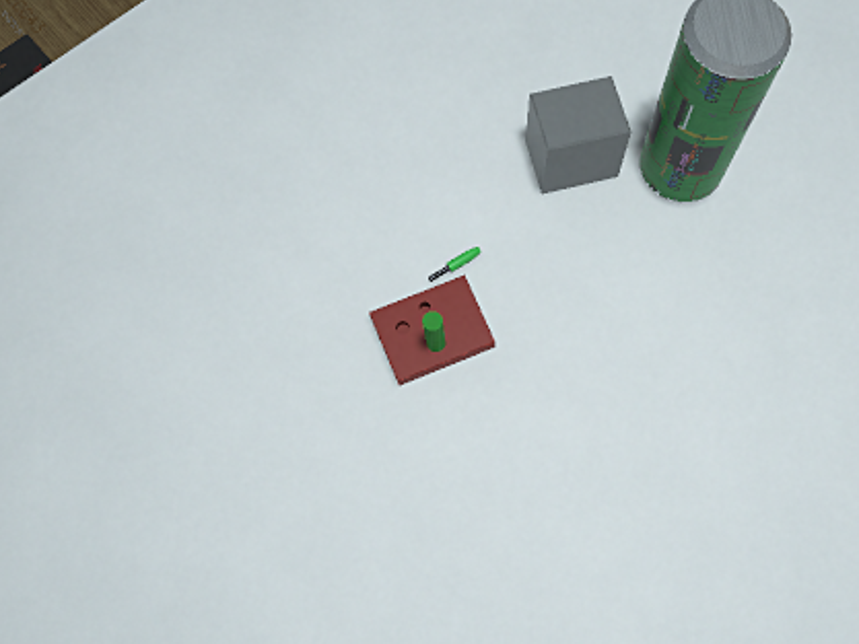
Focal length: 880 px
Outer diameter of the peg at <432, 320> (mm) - 11mm
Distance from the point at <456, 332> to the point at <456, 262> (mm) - 46mm
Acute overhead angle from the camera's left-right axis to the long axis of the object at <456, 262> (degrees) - 32 degrees
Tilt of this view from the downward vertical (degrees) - 20 degrees
